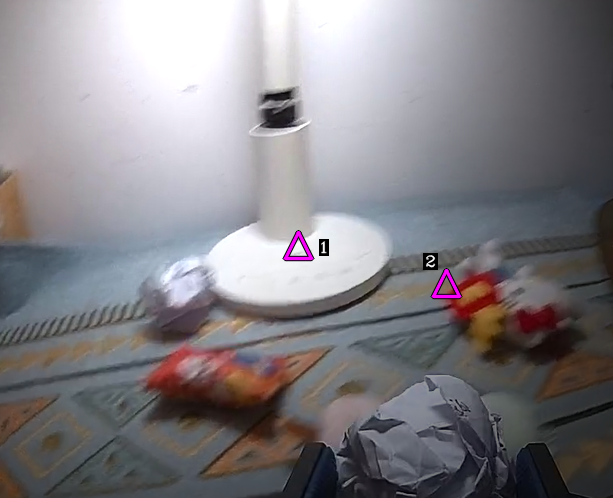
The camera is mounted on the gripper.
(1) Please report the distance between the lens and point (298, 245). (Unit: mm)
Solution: Roughly 421 mm.
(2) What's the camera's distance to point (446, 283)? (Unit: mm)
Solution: Roughly 376 mm.
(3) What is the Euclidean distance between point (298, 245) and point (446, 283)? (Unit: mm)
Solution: Roughly 129 mm.
